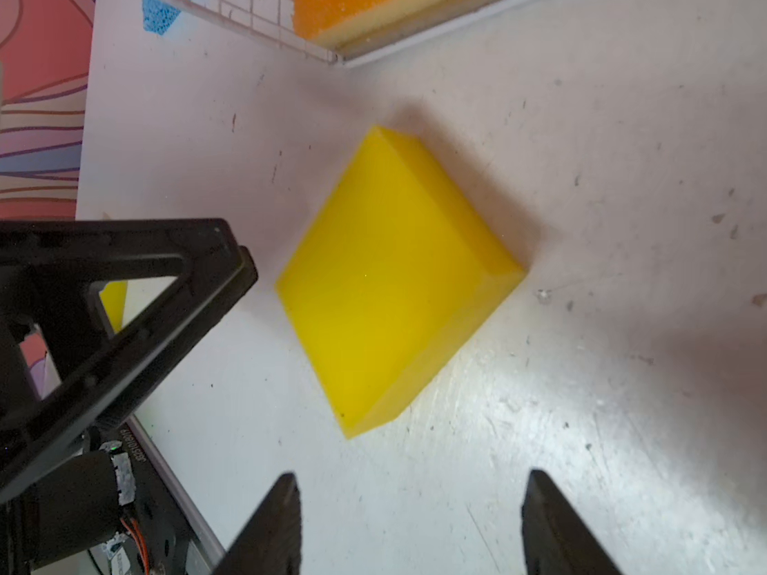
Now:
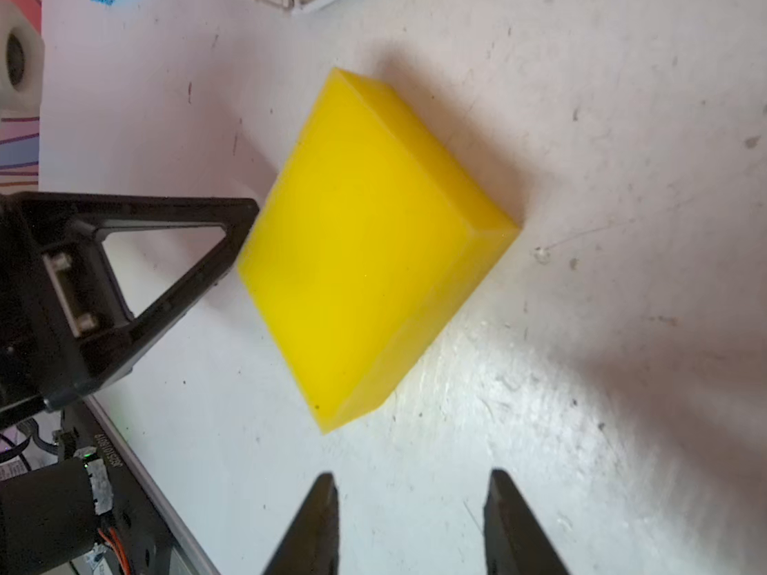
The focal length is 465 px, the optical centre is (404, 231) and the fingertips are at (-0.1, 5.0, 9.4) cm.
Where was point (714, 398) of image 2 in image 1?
[681, 428]
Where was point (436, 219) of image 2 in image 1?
[454, 260]
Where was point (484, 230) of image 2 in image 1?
[495, 275]
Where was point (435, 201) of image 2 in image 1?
[454, 245]
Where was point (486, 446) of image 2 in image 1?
[489, 458]
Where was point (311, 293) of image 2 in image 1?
[343, 316]
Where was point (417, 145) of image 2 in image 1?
[441, 196]
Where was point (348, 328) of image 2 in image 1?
[374, 349]
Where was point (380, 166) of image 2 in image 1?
[409, 213]
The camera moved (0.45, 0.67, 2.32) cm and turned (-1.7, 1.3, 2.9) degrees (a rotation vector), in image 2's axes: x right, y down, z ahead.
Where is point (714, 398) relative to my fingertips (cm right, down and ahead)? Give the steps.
Match in image 1: (681, 428)
Lens distortion: small
Without the rotation = (681, 428) rotated by (1.7, -1.3, -2.9) degrees = (673, 396)
Disparity in x = 673 - 714 = -41 px
Pixels from centre = 673 - 404 = 269 px
Depth = (focal length * move right - pixels from centre * move ahead) / disparity = (465 * 0.45 - 269 * 2.32) / (-41) = (209.25 - 624.08) / (-41) = -414.83 / (-41) = 10.1 cm
Right of the camera: about 6.8 cm
Down from the camera: about 3.4 cm
From the fingertips = (right, down, depth) - fingertips = (6.8, 3.4, 10.1) - (-0.1, 5.0, 9.4) = (6.9, -1.6, 0.7) cm
Between the fingers? no
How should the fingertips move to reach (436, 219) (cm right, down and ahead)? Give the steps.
Match in image 1: (454, 260)
Lens distortion: small, but non-square pixels can throw off triangulation
Depth by eye: about 11.8 cm
Right of the camera = (x - centre x) * depth / focal length = (436 - 404) * 11.8 / 465 = 0.8 cm
Down from the camera = (y - centre y) * depth / focal length = (219 - 231) * 11.8 / 465 = -0.3 cm
From the fingertips = (right, down, depth) - fingertips = (0.8, -0.3, 11.8) - (-0.1, 5.0, 9.4) = (0.9, -5.3, 2.4) cm
Between the fingers? no
